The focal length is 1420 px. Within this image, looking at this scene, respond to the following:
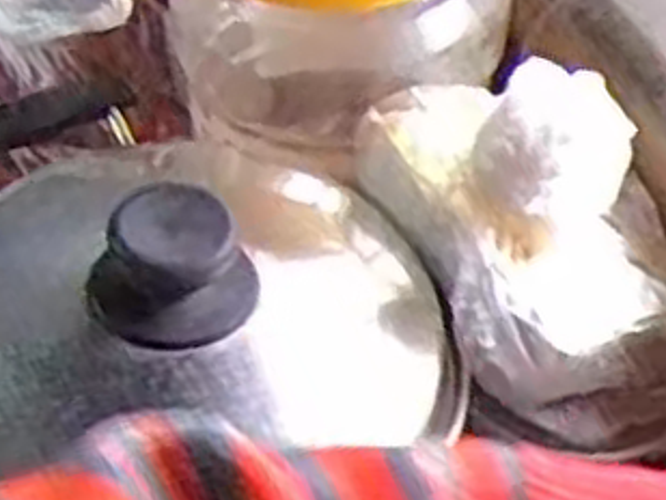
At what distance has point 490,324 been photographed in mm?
497

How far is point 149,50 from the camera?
2.473 ft

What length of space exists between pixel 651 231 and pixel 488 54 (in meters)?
0.10

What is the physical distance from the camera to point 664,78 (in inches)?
21.74

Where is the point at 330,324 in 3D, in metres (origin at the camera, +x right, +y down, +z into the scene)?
(-0.001, 0.029, 0.552)

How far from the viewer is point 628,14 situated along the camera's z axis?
1.913 ft

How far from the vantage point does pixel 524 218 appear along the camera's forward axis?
513mm

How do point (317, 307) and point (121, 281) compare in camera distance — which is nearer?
point (121, 281)

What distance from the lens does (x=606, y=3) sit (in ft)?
1.93

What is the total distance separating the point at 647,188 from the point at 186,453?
0.952 ft

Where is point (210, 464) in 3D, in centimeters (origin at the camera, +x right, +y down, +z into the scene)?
(-2.5, 4.4, 29.3)

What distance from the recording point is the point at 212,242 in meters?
0.47

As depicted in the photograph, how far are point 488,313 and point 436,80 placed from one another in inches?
4.56

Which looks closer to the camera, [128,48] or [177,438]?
[177,438]

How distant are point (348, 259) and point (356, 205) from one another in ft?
0.09

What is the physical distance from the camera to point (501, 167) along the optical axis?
50.4cm

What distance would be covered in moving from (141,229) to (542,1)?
215 mm

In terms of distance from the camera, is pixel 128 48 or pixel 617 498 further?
pixel 128 48

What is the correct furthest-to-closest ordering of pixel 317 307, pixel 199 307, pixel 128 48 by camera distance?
1. pixel 128 48
2. pixel 317 307
3. pixel 199 307

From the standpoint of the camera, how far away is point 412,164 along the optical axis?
20.57 inches

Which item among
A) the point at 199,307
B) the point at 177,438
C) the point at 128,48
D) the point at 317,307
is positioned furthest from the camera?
the point at 128,48

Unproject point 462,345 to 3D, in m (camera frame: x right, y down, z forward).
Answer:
(0.044, 0.033, 0.500)

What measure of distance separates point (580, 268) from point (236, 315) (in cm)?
12.1
